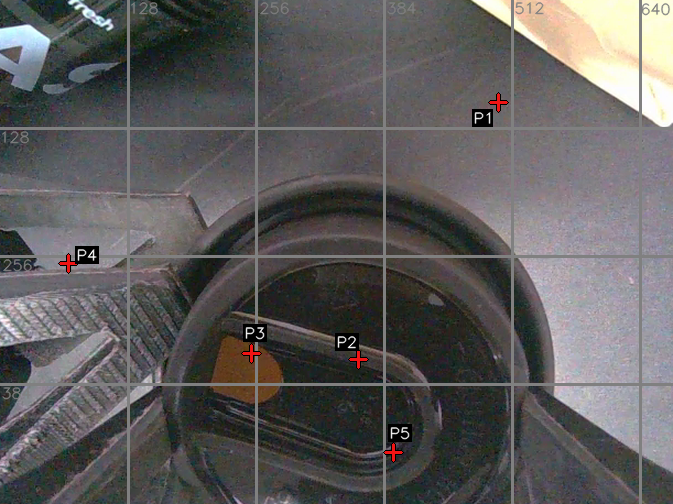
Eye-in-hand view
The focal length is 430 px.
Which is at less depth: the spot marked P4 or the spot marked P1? The spot marked P1.
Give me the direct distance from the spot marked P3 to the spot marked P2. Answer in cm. 2.0 cm.
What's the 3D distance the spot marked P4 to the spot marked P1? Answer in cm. 22.2 cm.
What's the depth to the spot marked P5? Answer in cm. 8.5 cm.
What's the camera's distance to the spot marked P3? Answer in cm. 8.2 cm.
